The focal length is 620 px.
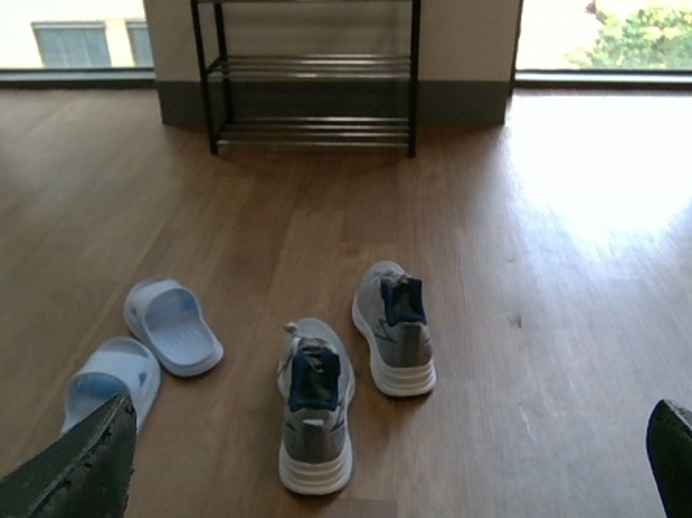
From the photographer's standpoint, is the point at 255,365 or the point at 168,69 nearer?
the point at 255,365

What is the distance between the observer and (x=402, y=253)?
113.3 cm

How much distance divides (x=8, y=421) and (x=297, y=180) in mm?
802

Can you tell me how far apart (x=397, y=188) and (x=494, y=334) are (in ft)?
1.744

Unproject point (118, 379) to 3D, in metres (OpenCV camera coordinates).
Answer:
(-0.287, 0.152, 0.771)

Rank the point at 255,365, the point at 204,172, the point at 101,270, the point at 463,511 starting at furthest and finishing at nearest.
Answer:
the point at 204,172 → the point at 101,270 → the point at 255,365 → the point at 463,511

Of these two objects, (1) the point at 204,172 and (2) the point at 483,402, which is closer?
(2) the point at 483,402

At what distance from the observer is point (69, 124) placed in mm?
1762

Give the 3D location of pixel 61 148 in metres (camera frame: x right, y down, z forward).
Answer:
(-0.742, -0.289, 1.606)

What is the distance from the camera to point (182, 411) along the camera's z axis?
0.803 meters

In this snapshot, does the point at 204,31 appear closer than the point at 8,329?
No

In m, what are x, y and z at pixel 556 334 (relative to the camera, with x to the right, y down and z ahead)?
(0.314, 0.113, 0.921)

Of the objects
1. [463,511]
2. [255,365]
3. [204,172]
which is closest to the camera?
[463,511]

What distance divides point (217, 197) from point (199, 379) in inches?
22.81

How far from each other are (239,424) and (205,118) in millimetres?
1169

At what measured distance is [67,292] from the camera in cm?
103.6

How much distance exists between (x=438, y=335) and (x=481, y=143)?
2.687ft

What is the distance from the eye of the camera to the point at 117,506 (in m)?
0.090

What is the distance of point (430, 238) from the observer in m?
1.178

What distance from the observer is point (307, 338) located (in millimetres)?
749

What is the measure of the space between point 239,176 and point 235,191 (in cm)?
8.7

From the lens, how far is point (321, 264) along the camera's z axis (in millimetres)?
1102

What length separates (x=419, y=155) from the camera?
5.031 feet
